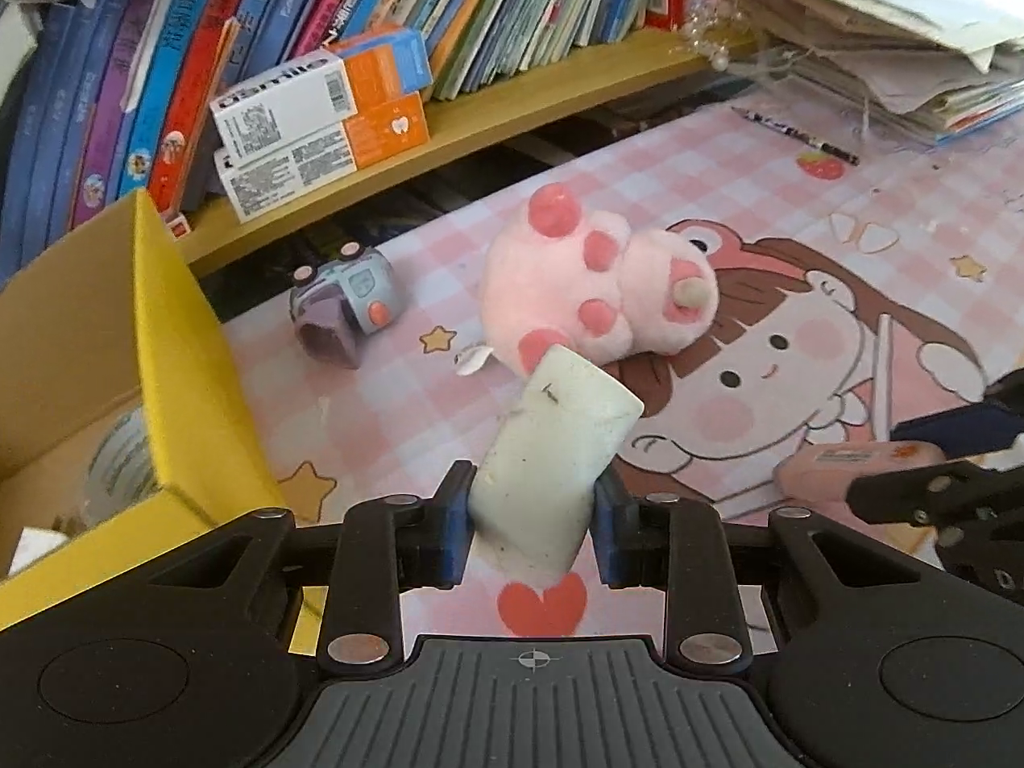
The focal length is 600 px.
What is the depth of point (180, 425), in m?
0.161
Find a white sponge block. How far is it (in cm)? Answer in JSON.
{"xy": [573, 417], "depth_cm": 13.9}
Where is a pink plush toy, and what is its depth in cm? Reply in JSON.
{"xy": [568, 275], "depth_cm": 25.0}
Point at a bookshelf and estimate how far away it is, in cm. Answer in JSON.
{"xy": [595, 74], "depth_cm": 46.5}
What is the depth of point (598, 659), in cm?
5.7
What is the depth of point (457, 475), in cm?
13.4
